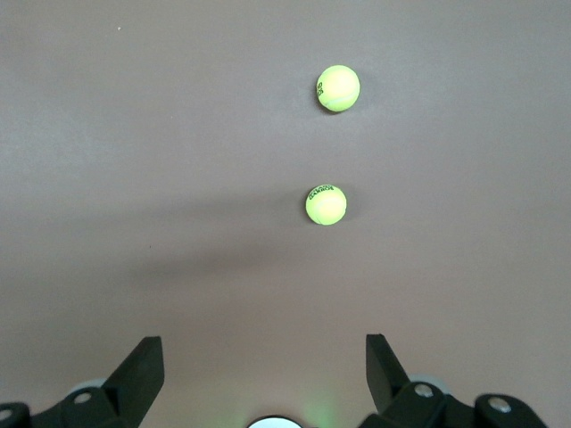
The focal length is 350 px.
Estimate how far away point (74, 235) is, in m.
0.630
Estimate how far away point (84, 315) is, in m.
0.663
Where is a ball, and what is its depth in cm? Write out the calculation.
Location: (337, 82)
Edge pixels: (338, 65), (338, 111)
Size in the image = 111 - 65 = 46 px
Actual size ≈ 6.8 cm
Distance from the camera = focal length × actual size / size in the image = 350 × 6.8 / 46 = 51.7 cm
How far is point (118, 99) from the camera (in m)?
0.580
